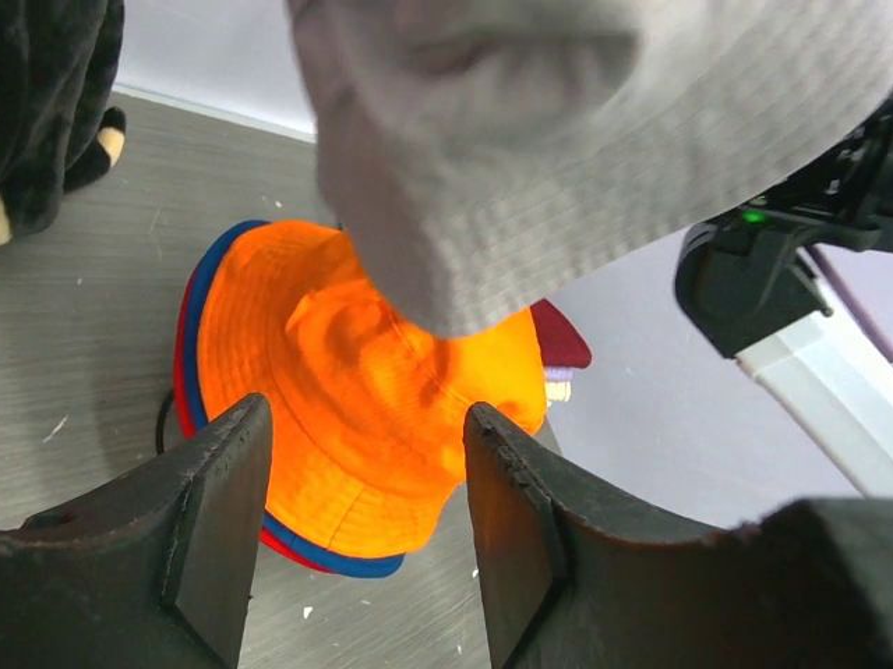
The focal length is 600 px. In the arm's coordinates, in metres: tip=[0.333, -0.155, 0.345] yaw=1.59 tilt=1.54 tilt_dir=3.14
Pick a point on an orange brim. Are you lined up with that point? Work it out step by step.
Orange brim: pixel (359, 521)
Going straight down, the gripper lands at: (0, 632)
Gap right in the image ≈ 0.140 m
Gap up in the image ≈ 0.057 m
Image right, in the arm's axes = (cos(yaw), sin(yaw)) = (cos(1.59), sin(1.59)) = (-0.019, 1.000)
Image up, in the arm's axes = (-sin(yaw), cos(yaw)) = (-1.000, -0.019)
Move = gap right · image right + gap up · image up = 0.140 · (-0.019, 1.000) + 0.057 · (-1.000, -0.019) = (-0.060, 0.139) m
Target = tip + move = (0.333, -0.155) + (-0.060, 0.139) = (0.273, -0.016) m
Length of the move = √((-0.060)² + 0.139²) = 0.151 m
Lined up (within 0.02 m)? 0.151 ≥ 0.02, so no
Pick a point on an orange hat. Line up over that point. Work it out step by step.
Orange hat: pixel (371, 386)
Going straight down, the gripper lands at: (0, 632)
Gap right in the image ≈ 0.091 m
Gap up in the image ≈ 0.098 m
Image right, in the arm's axes = (cos(yaw), sin(yaw)) = (cos(1.59), sin(1.59)) = (-0.019, 1.000)
Image up, in the arm's axes = (-sin(yaw), cos(yaw)) = (-1.000, -0.019)
Move = gap right · image right + gap up · image up = 0.091 · (-0.019, 1.000) + 0.098 · (-1.000, -0.019) = (-0.100, 0.089) m
Target = tip + move = (0.333, -0.155) + (-0.100, 0.089) = (0.233, -0.066) m
Length of the move = √((-0.100)² + 0.089²) = 0.134 m
Lined up to begin with (within 0.02 m)? 0.134 ≥ 0.02, so no
